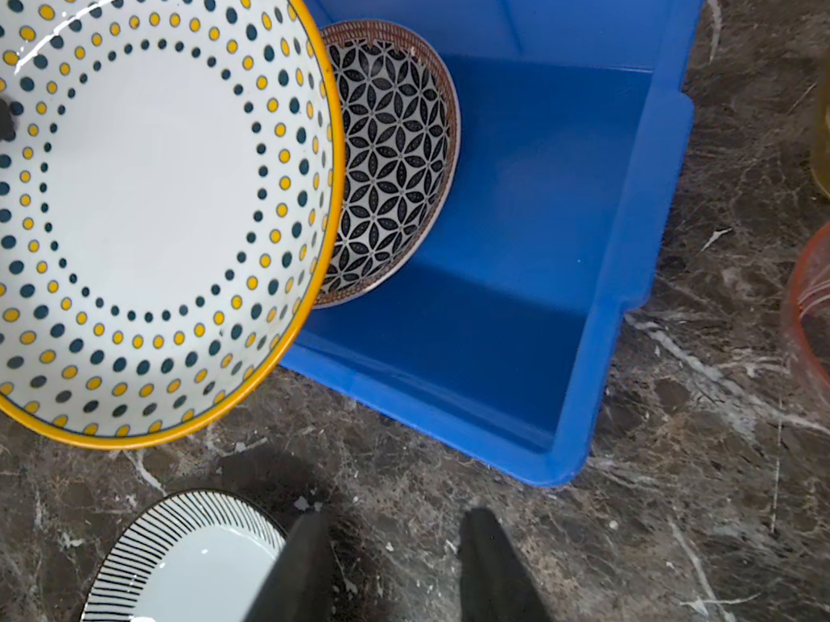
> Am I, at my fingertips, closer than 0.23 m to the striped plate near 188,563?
No.
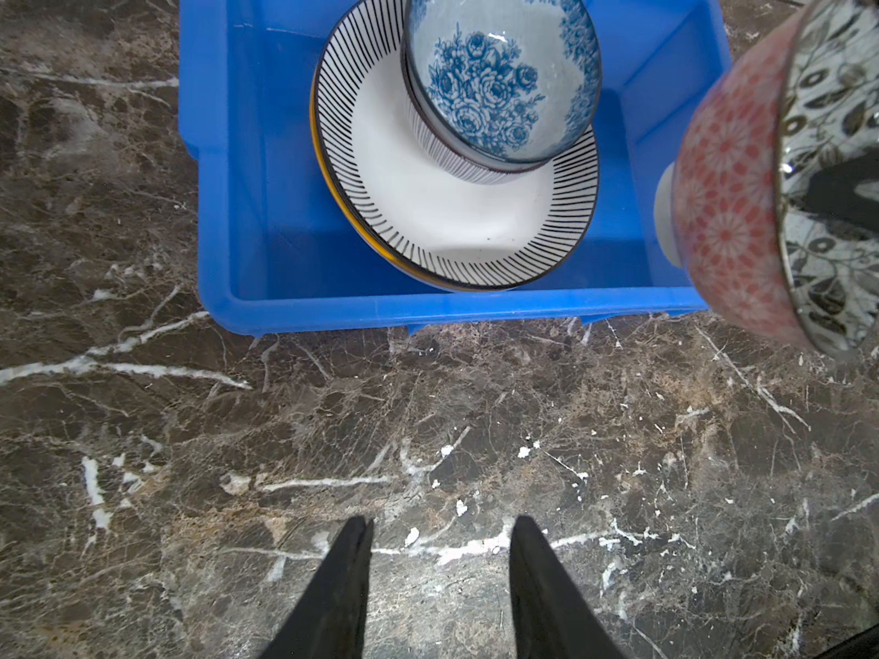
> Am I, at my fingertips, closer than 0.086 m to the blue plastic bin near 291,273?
No.
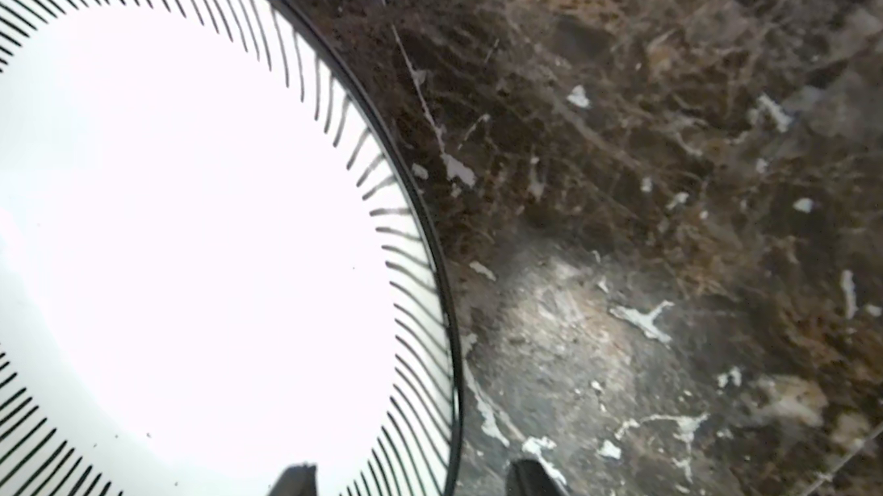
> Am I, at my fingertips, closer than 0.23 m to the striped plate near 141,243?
Yes.
